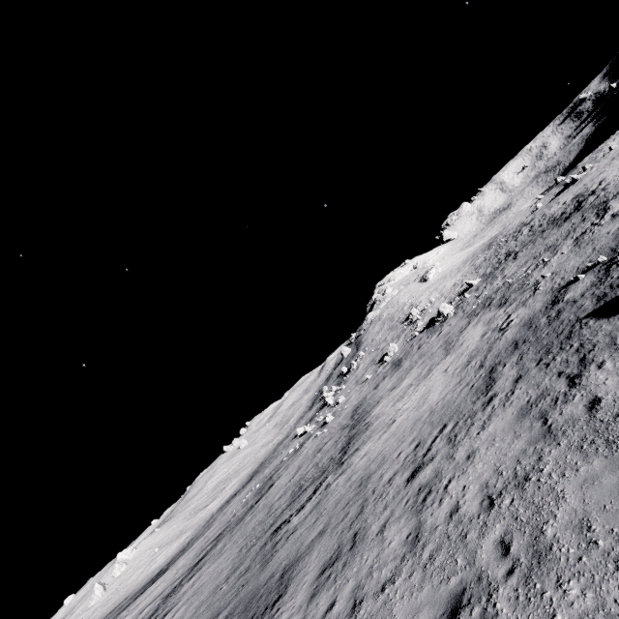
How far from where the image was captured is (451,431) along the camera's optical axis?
37.5 ft

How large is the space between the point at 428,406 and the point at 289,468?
2107 cm

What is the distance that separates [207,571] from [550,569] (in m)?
24.0

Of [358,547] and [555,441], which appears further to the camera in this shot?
[358,547]

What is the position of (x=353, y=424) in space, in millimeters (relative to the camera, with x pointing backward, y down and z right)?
(-26109, 9669, 3712)

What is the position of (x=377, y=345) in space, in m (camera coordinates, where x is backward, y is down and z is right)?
(-62.41, 7.31, 13.75)

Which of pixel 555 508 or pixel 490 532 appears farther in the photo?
pixel 490 532

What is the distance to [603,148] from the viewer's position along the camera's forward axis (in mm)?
52906

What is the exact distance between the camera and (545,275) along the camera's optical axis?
61.7ft

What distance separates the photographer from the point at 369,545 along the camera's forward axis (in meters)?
9.03

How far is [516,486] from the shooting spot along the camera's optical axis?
6.73 meters

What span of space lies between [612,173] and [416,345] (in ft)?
80.1

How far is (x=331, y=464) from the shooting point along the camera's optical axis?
20359 millimetres

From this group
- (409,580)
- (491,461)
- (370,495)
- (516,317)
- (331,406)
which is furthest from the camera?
(331,406)

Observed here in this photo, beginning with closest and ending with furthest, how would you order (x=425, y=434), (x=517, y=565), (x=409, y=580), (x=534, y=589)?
1. (x=534, y=589)
2. (x=517, y=565)
3. (x=409, y=580)
4. (x=425, y=434)

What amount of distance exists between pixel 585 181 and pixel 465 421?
44.7m

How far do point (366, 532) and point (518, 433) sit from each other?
5.58 meters

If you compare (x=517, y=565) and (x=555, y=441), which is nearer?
(x=517, y=565)

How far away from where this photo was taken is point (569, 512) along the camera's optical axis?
533 centimetres

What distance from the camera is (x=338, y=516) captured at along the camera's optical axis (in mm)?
12453

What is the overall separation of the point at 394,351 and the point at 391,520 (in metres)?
37.0

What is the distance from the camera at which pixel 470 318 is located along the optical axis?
1006 inches

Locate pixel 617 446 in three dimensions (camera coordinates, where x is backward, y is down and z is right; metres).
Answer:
(-5.70, 2.52, 5.68)
